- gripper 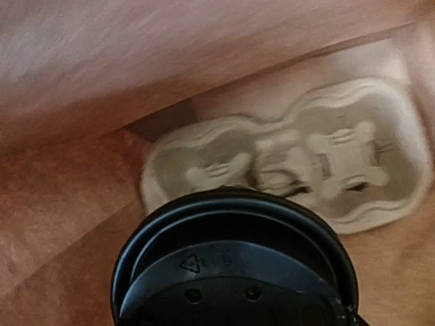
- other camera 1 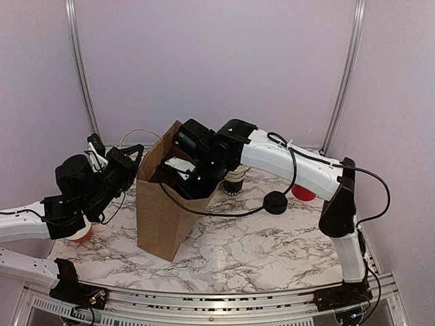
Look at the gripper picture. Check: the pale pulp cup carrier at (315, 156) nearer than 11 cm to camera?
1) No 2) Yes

1)

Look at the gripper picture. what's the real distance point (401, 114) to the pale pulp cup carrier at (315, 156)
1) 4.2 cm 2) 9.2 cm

2)

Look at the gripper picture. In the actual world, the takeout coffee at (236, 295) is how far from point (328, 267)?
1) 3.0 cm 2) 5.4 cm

1)

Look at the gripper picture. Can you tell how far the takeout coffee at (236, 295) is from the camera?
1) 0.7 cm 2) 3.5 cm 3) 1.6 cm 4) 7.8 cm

4)

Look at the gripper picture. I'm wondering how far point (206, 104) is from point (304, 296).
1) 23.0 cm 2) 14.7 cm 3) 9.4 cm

1)

